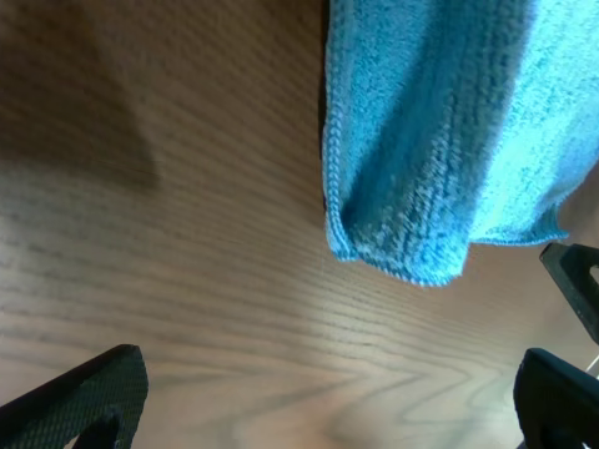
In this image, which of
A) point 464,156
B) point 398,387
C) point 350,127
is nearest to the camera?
point 464,156

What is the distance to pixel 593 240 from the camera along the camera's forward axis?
14.84 inches

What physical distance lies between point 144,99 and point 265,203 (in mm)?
54

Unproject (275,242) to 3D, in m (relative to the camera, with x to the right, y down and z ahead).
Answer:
(-0.009, 0.007, 0.160)

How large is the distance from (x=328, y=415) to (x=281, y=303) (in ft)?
0.434

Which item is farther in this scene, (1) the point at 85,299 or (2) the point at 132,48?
(1) the point at 85,299

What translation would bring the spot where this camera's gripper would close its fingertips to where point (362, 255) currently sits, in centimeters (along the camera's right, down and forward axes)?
(1.7, -2.3, 5.0)

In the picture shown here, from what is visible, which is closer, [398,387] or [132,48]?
[132,48]

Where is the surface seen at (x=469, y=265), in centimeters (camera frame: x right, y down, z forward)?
(11.3, 2.7, 26.1)

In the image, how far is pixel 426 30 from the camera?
13.1cm

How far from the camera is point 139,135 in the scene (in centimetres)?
11.2

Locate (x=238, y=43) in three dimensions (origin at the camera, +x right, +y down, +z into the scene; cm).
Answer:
(-1.6, -5.0, 11.2)

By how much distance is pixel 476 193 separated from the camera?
12.1cm

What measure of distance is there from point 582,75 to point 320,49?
16.4 centimetres

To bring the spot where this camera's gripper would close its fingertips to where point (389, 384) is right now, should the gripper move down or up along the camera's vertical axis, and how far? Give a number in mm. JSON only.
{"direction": "down", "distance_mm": 86}

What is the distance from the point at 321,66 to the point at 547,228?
0.722 ft

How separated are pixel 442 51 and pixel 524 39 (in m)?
0.024

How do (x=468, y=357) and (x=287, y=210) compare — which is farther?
(x=468, y=357)

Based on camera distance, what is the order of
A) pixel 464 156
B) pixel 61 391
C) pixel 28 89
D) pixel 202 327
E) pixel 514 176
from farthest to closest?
1. pixel 514 176
2. pixel 202 327
3. pixel 464 156
4. pixel 28 89
5. pixel 61 391

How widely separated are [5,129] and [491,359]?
1.438ft

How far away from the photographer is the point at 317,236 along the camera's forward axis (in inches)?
6.70

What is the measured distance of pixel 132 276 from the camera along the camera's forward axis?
0.445 ft

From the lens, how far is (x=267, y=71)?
12.1cm

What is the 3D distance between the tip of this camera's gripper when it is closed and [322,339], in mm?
124

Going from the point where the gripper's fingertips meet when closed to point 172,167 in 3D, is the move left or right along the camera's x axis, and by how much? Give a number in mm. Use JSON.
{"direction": "left", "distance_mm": 43}

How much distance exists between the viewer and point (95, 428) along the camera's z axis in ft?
0.276

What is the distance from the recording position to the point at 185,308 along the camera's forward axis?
154 millimetres
